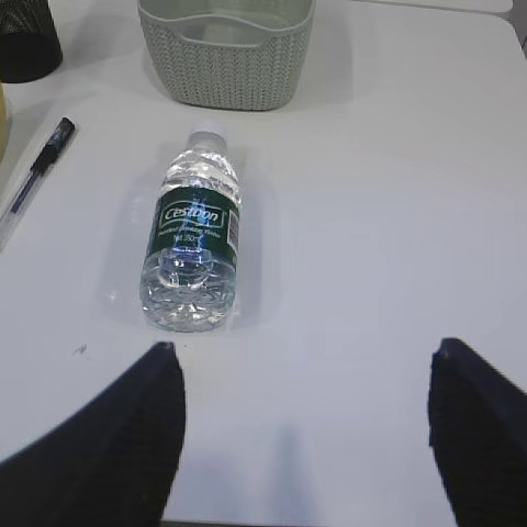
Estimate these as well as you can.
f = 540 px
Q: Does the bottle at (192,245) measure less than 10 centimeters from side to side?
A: Yep
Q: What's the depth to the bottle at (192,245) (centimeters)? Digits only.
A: 33.9
